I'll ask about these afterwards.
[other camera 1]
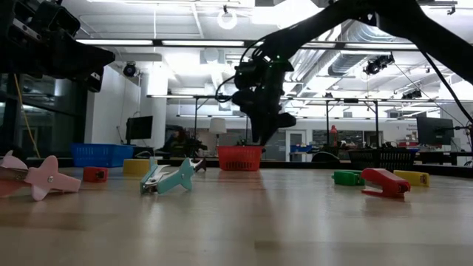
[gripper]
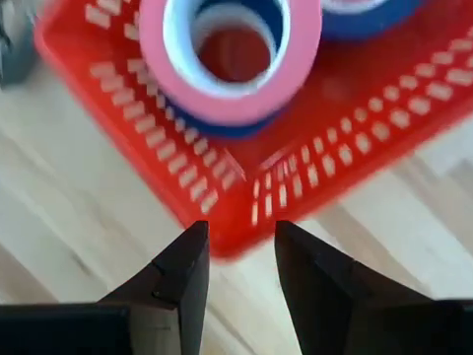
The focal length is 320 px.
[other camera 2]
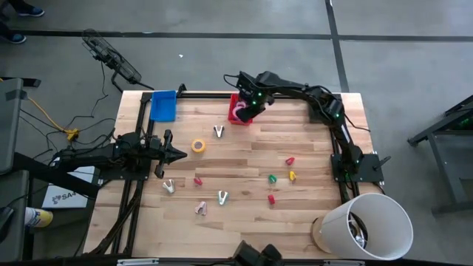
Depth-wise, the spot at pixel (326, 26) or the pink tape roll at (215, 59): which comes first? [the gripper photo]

spot at pixel (326, 26)

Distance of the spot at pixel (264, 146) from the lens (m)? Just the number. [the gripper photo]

0.158

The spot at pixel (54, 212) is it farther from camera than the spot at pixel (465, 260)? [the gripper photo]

Yes

